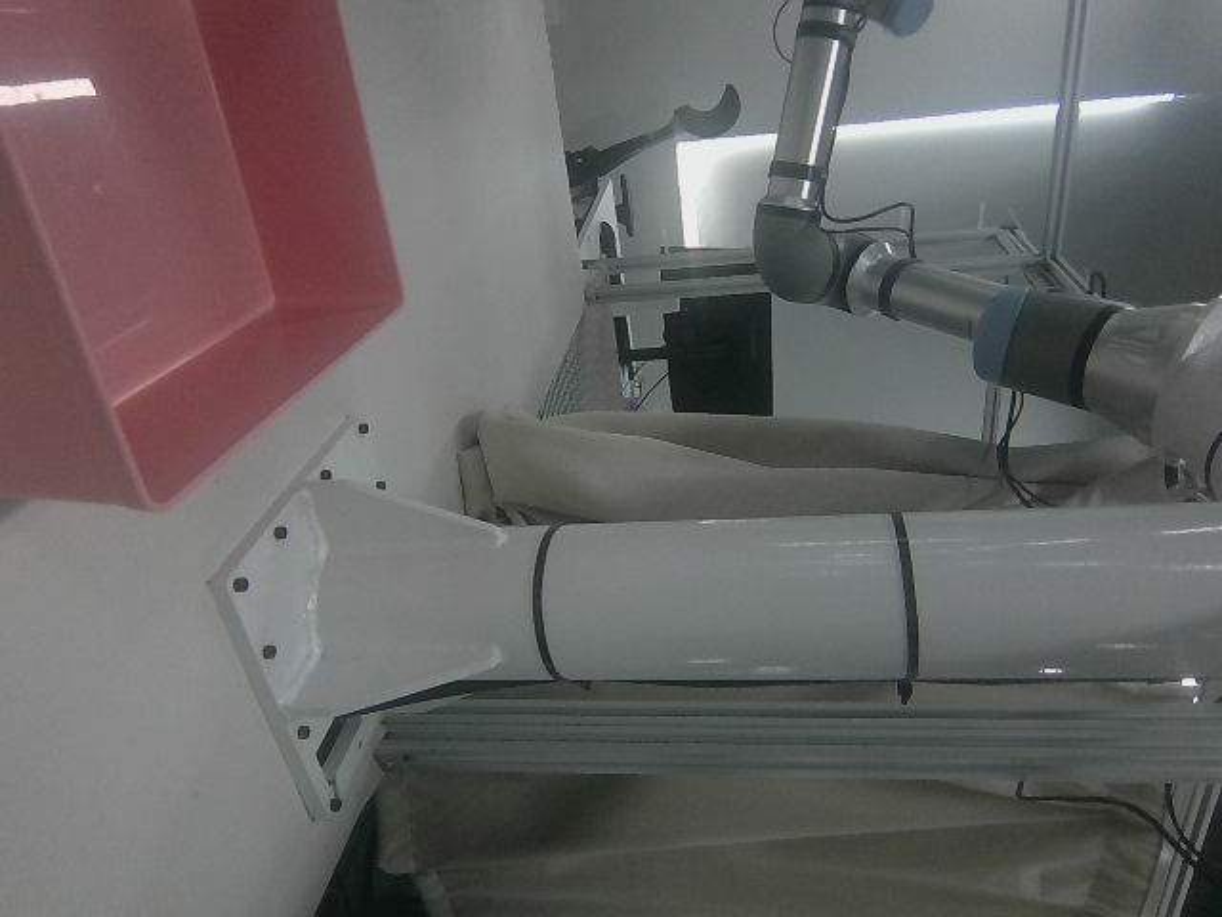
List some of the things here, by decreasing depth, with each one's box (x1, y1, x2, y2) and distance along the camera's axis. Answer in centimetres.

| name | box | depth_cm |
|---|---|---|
| beige curtain | [380, 413, 1184, 917] | 130.6 |
| aluminum frame | [378, 697, 1222, 783] | 68.2 |
| red plastic bin | [0, 0, 401, 508] | 57.7 |

